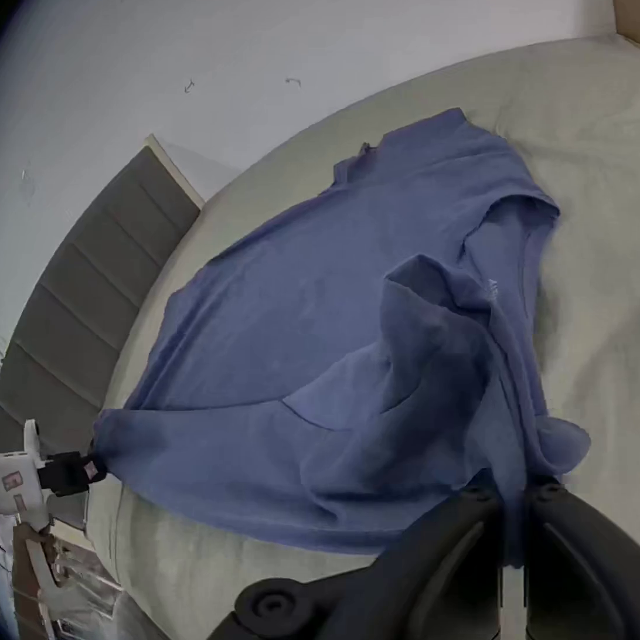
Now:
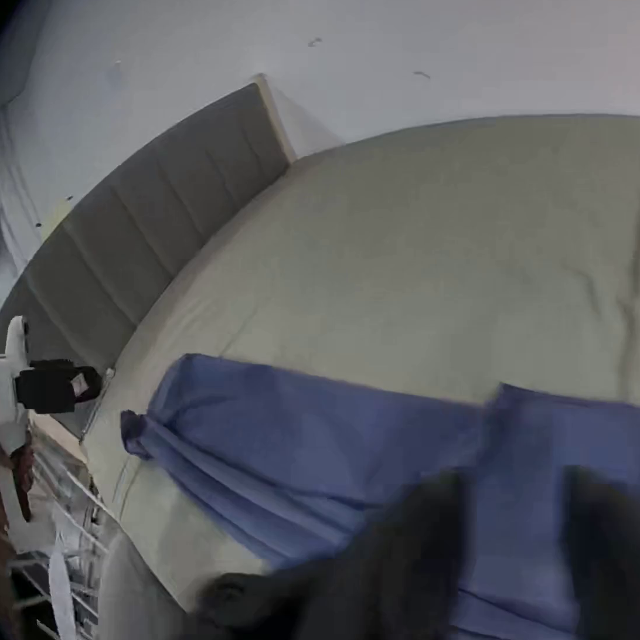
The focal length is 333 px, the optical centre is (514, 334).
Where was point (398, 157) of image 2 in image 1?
[283, 164]
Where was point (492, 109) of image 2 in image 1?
[367, 90]
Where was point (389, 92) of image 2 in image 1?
[268, 108]
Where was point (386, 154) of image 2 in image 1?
[274, 166]
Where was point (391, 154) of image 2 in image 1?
[278, 164]
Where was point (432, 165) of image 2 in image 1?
[309, 158]
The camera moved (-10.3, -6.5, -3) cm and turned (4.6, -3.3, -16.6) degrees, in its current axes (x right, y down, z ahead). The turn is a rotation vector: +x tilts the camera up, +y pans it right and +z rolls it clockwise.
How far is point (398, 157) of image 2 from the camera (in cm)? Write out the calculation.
Match in image 1: (283, 164)
Lens distortion: too large to triangulate
Depth ≈ 69.0 cm
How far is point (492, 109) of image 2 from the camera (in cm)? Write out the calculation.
Match in image 1: (367, 90)
Lens distortion: too large to triangulate
Depth ≈ 82.8 cm
